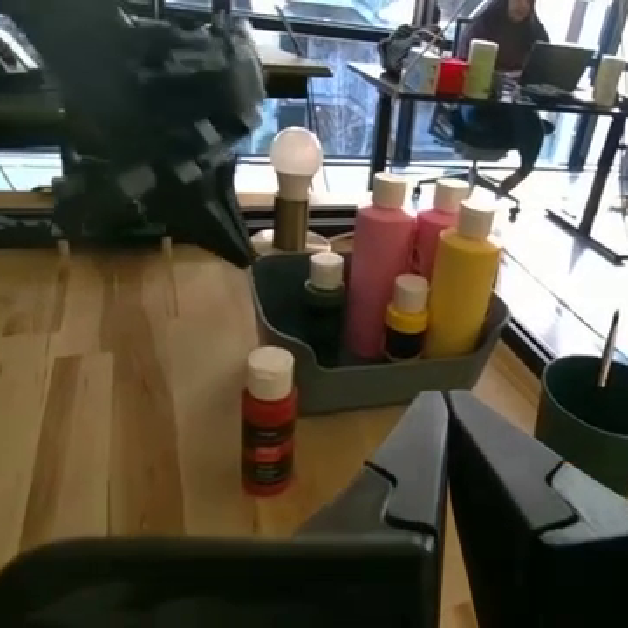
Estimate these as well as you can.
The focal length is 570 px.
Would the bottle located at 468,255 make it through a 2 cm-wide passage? nope
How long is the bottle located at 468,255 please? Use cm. 12.7 cm
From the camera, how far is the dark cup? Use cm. 31.4 cm
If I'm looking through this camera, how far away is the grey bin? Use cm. 43.5 cm
